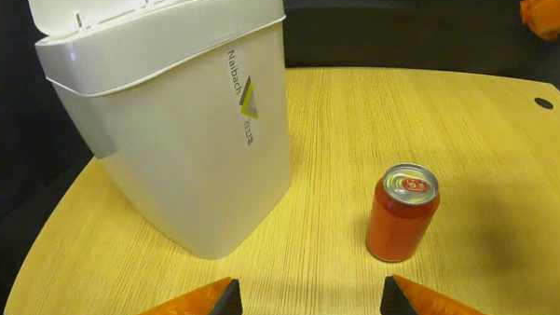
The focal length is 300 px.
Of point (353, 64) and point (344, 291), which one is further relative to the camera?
point (353, 64)

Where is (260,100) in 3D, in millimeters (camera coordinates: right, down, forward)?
(-19, -60, 270)

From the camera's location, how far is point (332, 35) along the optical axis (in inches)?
22.28

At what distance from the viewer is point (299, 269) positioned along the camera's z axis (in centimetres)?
29.8

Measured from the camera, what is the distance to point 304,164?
426mm

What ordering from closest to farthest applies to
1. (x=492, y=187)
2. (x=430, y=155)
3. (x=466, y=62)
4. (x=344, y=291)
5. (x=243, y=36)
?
(x=243, y=36)
(x=344, y=291)
(x=492, y=187)
(x=430, y=155)
(x=466, y=62)

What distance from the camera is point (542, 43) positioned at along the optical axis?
1.489ft

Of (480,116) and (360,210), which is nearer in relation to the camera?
(360,210)

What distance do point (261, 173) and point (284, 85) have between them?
10.9cm

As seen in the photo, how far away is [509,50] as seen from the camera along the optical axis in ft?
1.661

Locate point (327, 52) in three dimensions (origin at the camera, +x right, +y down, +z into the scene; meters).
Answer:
(0.097, -0.258, 0.602)

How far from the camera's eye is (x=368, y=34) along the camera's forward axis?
0.552 metres

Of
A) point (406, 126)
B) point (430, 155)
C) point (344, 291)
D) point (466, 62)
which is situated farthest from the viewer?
point (466, 62)

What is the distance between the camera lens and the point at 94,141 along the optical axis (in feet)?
0.772

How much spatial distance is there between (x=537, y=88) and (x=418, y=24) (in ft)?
1.286

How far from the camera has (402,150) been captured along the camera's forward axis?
1.392 feet

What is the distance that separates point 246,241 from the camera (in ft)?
1.095

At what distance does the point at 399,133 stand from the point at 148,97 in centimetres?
39.6

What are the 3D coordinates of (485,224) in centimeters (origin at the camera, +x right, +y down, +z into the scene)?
(25.5, 9.5, 29.9)

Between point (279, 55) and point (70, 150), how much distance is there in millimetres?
717

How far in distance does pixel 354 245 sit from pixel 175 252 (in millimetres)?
212

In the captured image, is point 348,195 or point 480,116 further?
point 480,116

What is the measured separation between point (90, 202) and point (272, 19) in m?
0.403
